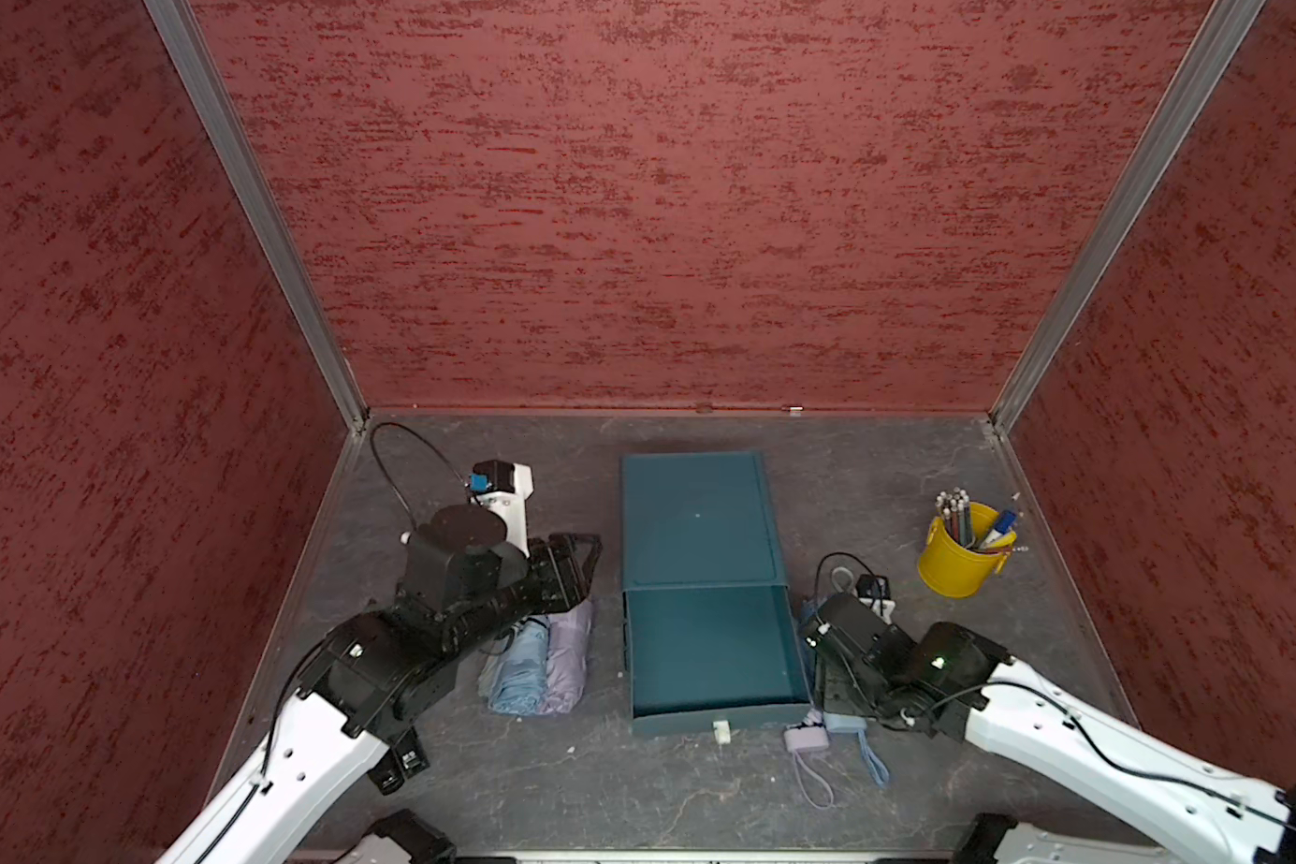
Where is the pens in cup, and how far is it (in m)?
(954, 505), 0.894 m
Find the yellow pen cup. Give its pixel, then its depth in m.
(955, 569), 0.951 m
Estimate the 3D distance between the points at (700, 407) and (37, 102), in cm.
94.3
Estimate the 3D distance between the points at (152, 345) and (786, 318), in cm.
86.5
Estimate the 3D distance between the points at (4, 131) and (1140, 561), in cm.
134.2
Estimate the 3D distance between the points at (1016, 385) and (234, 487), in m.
1.246
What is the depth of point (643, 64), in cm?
81.1
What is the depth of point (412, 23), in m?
0.785
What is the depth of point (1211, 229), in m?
0.815
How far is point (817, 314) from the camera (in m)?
1.105
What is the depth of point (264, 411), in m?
0.986
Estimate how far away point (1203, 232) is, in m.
0.831
